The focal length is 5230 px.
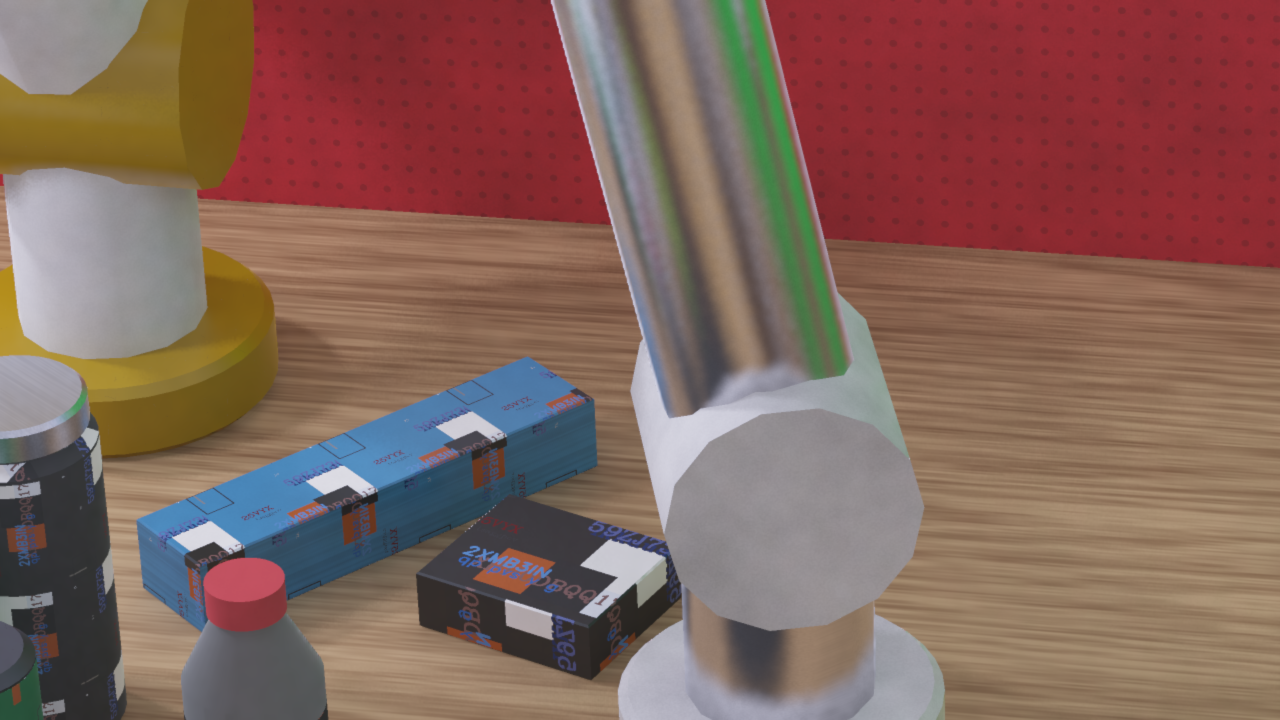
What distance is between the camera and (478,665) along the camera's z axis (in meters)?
2.12

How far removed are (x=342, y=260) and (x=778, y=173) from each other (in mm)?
550

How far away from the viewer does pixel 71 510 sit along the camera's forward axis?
79.52 inches

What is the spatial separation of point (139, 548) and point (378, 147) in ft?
1.09

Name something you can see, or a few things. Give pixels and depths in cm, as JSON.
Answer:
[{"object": "box", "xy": [548, 586], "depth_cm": 212.0}]

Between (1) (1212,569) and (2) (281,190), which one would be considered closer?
(1) (1212,569)

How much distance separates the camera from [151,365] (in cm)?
226.8

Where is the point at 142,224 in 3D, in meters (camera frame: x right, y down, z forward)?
(-0.214, -0.058, 2.248)

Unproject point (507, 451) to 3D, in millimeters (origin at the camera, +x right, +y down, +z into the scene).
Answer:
(-56, 39, 2212)

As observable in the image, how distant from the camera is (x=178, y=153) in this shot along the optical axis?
2200mm

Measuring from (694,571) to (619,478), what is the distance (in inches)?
11.68

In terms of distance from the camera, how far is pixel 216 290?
2323 mm

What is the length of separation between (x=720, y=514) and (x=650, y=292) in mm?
87

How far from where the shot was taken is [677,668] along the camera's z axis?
6.728ft

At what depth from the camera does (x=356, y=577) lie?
218.1 cm

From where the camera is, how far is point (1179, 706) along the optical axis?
6.814 ft

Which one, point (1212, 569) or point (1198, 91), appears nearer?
point (1212, 569)

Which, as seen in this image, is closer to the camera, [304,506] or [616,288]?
[304,506]
